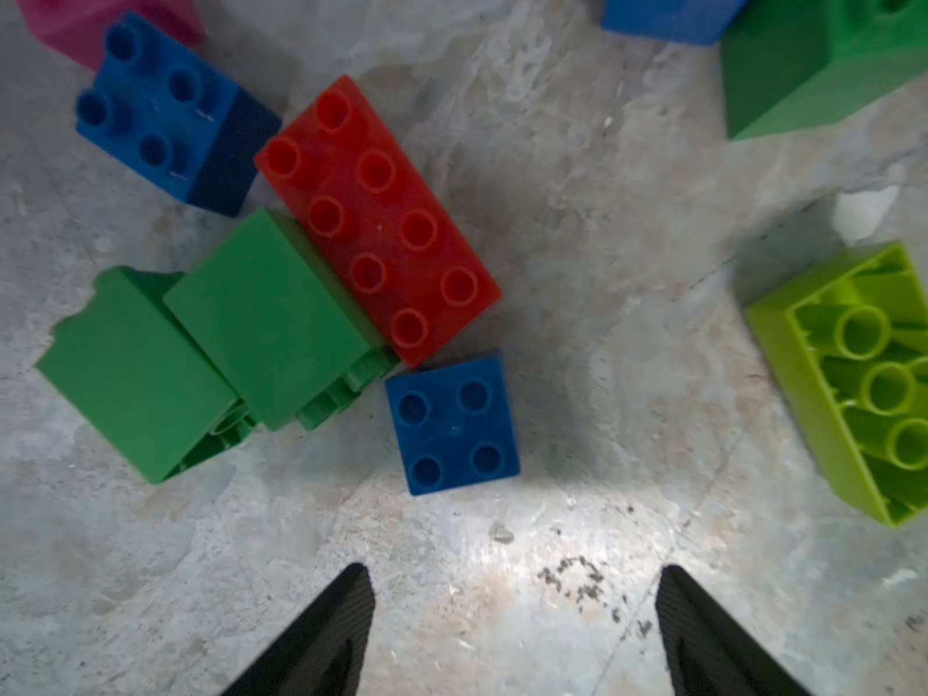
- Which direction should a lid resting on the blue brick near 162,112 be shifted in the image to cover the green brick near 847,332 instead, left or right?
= right
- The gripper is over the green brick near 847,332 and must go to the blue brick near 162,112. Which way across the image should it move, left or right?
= left
